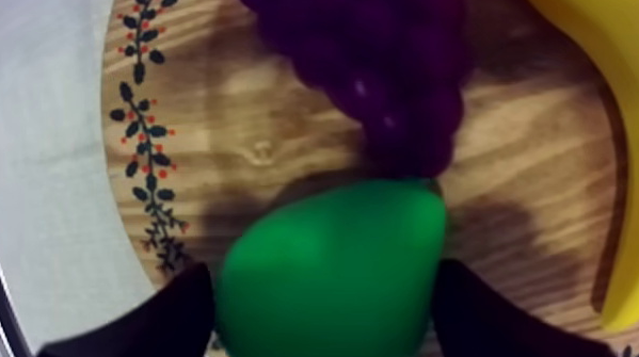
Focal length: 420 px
> How far into the scene is the round wooden board at <237, 141>, counting from the camera, in cm? Number only.
14.8
> Based on this photo, what's the distance between pixel <566, 321> and pixel <600, 95>, in cm? Number only.
8.9
> Say the depth of the green pear at <332, 273>. (Unit: cm) Number only.
10.5
> Checking: how far is pixel <238, 2> from my camera right now, in cm? Number only.
14.0
> Where in the image do you see the purple grapes, and how far from the camera (in cm)?
<385, 57>, 10.2 cm
